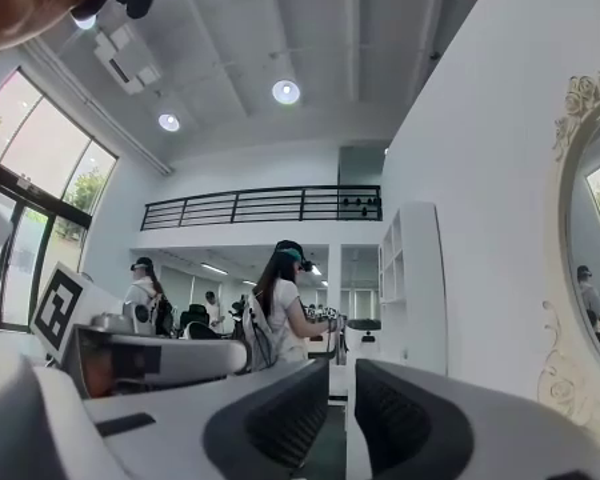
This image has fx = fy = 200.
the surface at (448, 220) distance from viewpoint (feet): 3.4
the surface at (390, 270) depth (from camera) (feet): 5.5
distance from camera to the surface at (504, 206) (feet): 1.7
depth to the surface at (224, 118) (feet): 17.2
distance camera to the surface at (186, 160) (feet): 19.5
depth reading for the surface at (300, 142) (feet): 17.2
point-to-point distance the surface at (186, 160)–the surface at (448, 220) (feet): 23.2
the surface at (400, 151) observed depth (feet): 7.4
